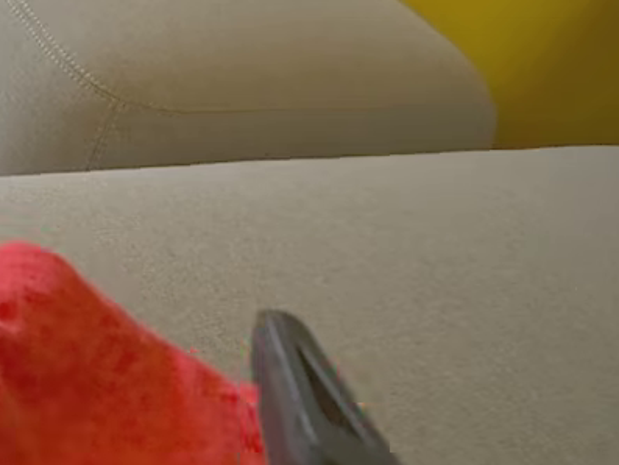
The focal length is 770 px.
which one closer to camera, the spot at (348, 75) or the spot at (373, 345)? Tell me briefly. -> The closer one is the spot at (373, 345).
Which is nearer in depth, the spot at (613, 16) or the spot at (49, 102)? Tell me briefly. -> I'd say the spot at (49, 102).
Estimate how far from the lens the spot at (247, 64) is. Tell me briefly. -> Roughly 24.2 inches.
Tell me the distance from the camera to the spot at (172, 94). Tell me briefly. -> I'd say 22.2 inches.
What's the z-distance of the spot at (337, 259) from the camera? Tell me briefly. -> Looks like 17.6 inches.
